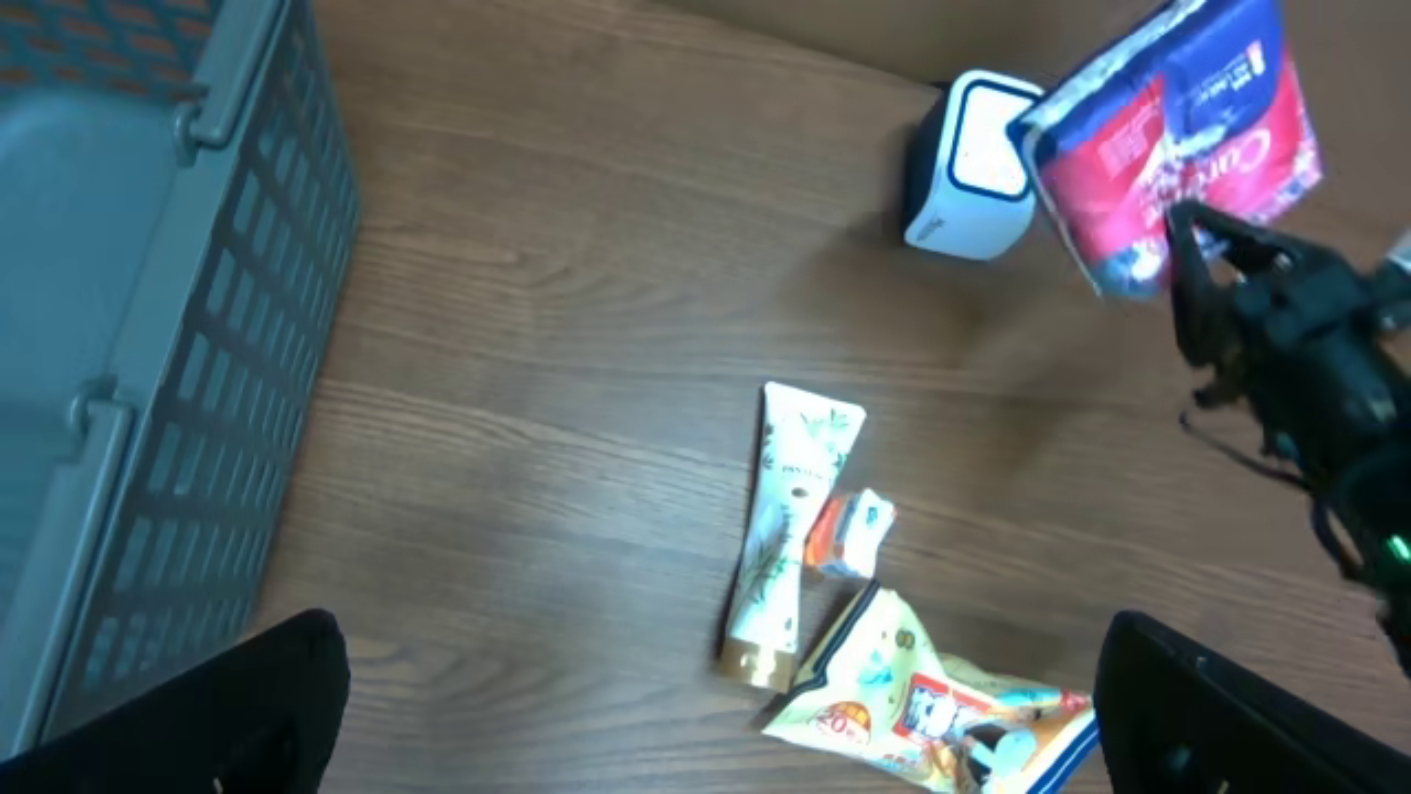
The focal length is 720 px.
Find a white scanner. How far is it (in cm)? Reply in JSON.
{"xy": [971, 197], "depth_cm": 55.2}
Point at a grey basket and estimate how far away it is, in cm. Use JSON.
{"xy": [155, 329], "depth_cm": 23.4}
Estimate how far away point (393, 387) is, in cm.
49.5
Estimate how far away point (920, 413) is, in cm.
57.5
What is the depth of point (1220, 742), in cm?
7.1
